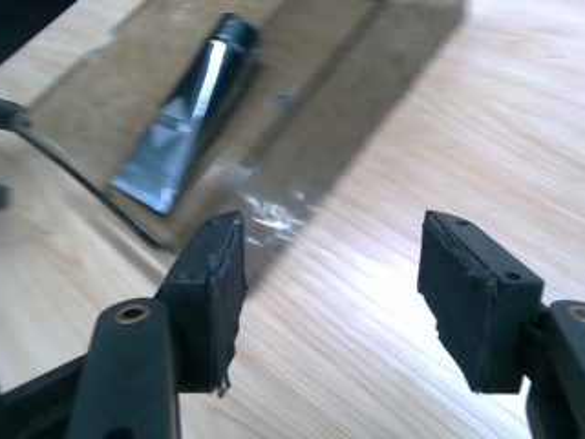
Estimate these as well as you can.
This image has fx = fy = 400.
The photo places the tube seen at <187, 114> at a depth of twenty-seven centimetres.
The distance separating the bin seen at <342, 101> and the spot at pixel <231, 101> is roughly eight centimetres.
From the camera's viewpoint, the closer of the spot at pixel <298, 154> and the spot at pixel <19, 61> is the spot at pixel <298, 154>.
From the look of it, the bin seen at <342, 101> is twenty-seven centimetres from the camera.
Taking depth into account, the tube seen at <187, 114> and the spot at pixel <298, 154> are eight centimetres apart.
The spot at pixel <287, 41> is at a depth of thirty-one centimetres.
